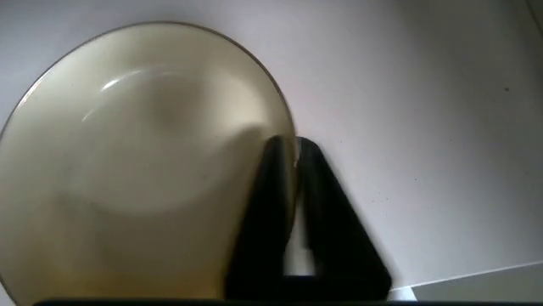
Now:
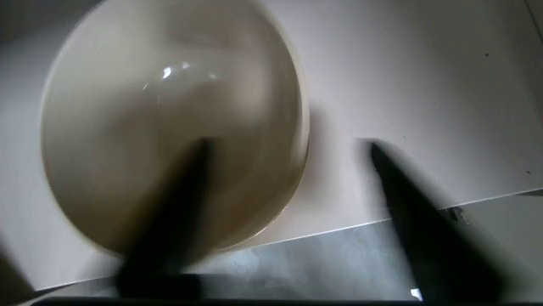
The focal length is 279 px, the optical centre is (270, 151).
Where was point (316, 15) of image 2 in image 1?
[305, 23]
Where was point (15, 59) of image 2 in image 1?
out of view
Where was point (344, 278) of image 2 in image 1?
out of view
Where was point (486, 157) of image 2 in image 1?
[502, 207]
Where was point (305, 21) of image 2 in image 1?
[292, 28]
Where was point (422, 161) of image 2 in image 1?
[430, 208]
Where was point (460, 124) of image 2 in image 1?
[471, 165]
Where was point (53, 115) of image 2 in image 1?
out of view
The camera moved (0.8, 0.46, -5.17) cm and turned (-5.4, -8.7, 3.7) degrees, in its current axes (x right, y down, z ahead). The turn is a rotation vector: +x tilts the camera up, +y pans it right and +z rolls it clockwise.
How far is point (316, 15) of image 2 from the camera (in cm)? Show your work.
Match in image 1: (305, 23)
Lens distortion: small
Corrected for the turn = (305, 23) rotated by (5.4, 8.7, -3.7) degrees = (342, -19)
Shift in y = -19 - 15 = -34 px
Pixels from centre = -19 - 151 = -170 px
Depth = (focal length · move down - pixels from centre · move ahead) / shift = (279 · 0.46 - (-170) · (-5.17)) / (-34) = (128.34 - 878.9) / (-34) = -750.56 / (-34) = 22.1 cm
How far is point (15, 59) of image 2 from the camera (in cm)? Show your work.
Match in image 1: out of view, so can't triangulate
Depth by eye ≈ 28.6 cm
